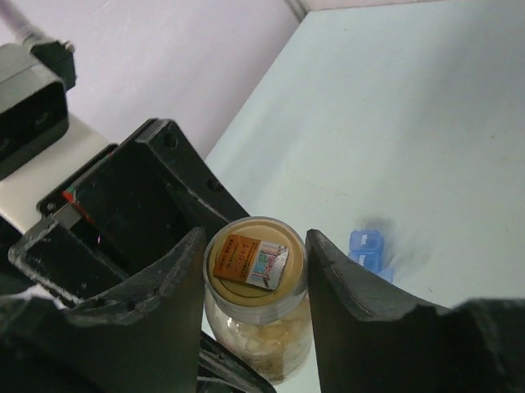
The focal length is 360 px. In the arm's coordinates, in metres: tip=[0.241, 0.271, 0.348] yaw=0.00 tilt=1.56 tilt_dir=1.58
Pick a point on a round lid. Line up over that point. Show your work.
Round lid: at (263, 228)
Spot straight below the gripper: (447, 377)
Gap right in the picture ≈ 0.012 m, after correcting for the viewing angle (in raw pixels, the point is left of the landing spot)
Gap up in the picture ≈ -0.009 m, after correcting for the viewing angle (in raw pixels, the point is above the landing spot)
Picture right, in the arm's axes = (cos(yaw), sin(yaw)) = (cos(0.00), sin(0.00)) = (1.000, 0.000)
Picture up, in the arm's axes = (-sin(yaw), cos(yaw)) = (0.000, 1.000)
Move = gap right × picture right + gap up × picture up = 0.012 × (1.000, 0.000) + (-0.009) × (0.000, 1.000) = (0.012, -0.009) m
New position = tip + move = (0.241, 0.271) + (0.012, -0.009) = (0.253, 0.262) m
Length of the move = √(0.012² + (-0.009)²) = 0.015 m
Lined up to begin with (within 0.02 m)? 0.015 < 0.02, so yes
